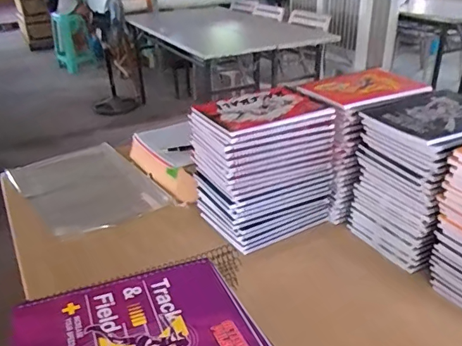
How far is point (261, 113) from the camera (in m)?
0.800
